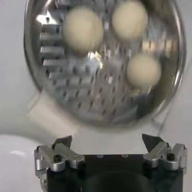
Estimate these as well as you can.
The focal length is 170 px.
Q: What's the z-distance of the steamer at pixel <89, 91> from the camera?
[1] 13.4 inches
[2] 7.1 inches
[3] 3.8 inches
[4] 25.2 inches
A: [1]
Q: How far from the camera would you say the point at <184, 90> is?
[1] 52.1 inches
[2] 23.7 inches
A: [2]
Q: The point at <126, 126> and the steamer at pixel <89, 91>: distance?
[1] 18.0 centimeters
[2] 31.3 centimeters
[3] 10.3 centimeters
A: [3]
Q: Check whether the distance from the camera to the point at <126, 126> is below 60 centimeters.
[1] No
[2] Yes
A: [2]
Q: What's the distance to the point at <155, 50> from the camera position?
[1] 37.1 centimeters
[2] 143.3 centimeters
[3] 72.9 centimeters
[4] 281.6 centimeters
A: [1]
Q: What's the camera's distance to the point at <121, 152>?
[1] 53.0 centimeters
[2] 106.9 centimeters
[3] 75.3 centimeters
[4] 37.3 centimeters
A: [1]
